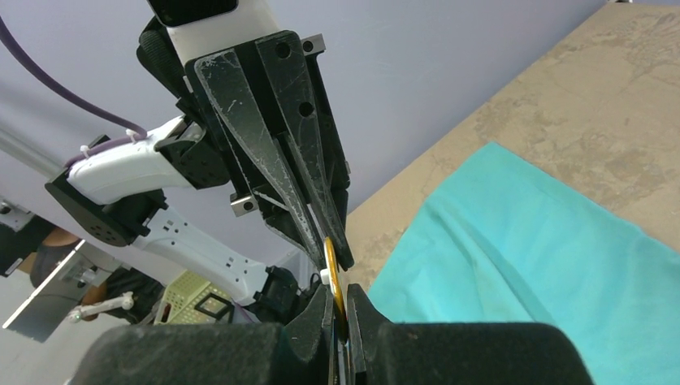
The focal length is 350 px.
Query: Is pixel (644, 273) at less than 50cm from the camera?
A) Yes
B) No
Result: A)
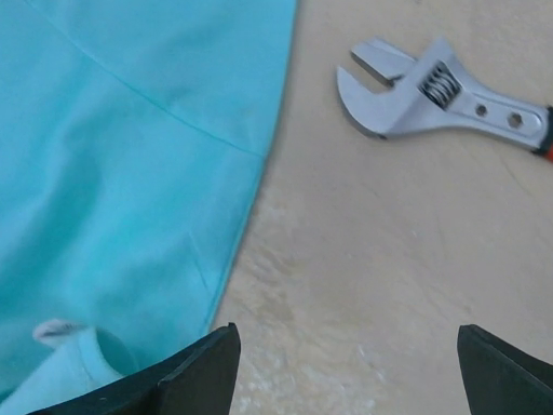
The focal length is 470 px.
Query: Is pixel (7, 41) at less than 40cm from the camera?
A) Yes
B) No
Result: A)
